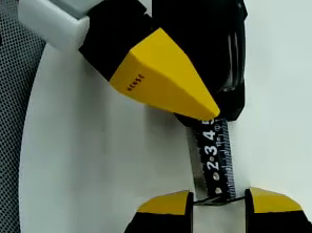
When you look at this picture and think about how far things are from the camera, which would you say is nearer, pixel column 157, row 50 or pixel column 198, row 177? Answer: pixel column 157, row 50
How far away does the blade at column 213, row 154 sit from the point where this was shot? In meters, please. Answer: 0.128
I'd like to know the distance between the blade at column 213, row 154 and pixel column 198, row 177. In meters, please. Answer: 0.020
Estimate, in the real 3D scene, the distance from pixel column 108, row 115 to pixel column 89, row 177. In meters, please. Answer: 0.051
